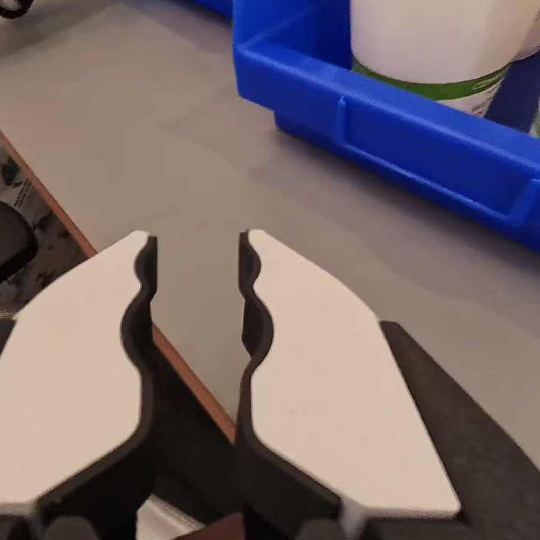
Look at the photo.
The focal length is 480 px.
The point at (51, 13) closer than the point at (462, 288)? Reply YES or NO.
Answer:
NO
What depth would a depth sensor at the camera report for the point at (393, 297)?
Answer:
199 millimeters
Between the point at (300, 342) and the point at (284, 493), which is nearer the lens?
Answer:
The point at (284, 493)
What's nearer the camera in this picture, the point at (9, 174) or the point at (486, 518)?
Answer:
The point at (486, 518)
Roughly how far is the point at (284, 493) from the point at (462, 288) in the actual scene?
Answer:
151 millimeters
